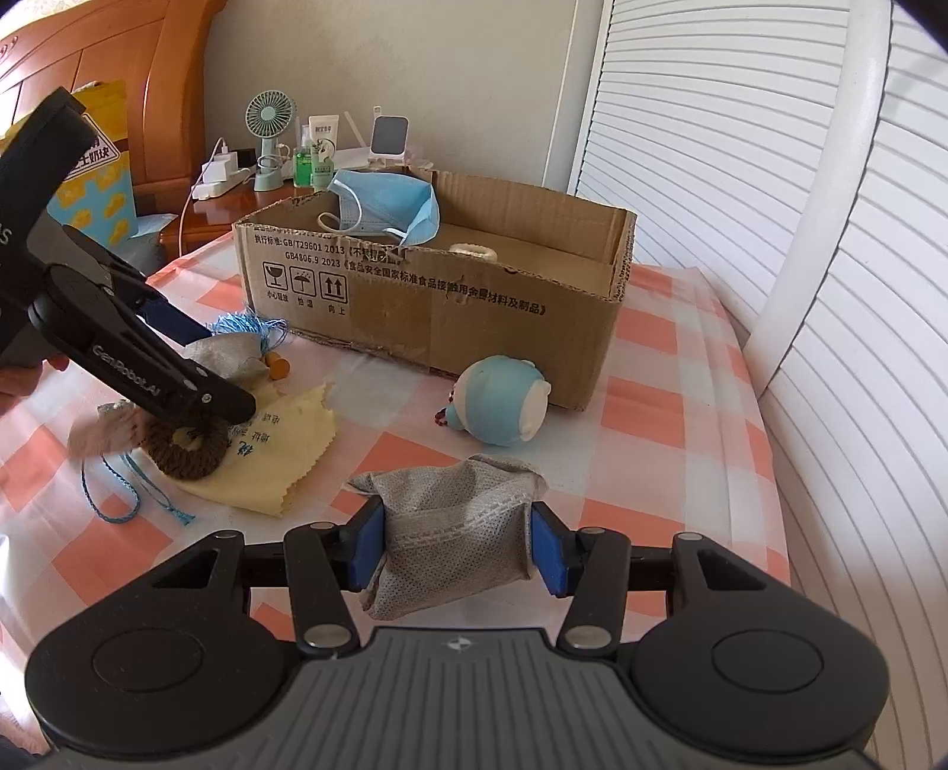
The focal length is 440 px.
Based on the image, is the blue toy more than 10 cm across?
Answer:
no
Which way, up or down in the image, would the blue toy have to slide to end up at the grey pouch?
Answer:
down
Seen from the camera, does the blue toy have to move closer or farther to get over to the grey pouch?
Answer:
closer
